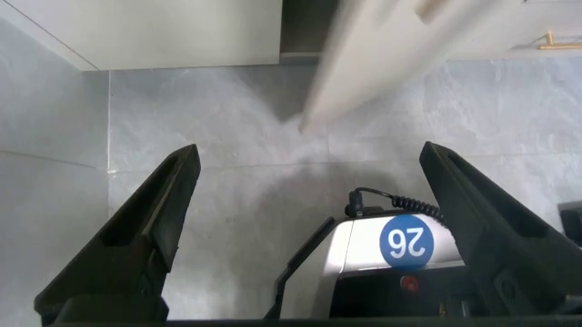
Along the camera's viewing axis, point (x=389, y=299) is 51 centimetres out.
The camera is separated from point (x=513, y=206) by 8 centimetres.
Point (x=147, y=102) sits 75 centimetres from the camera.
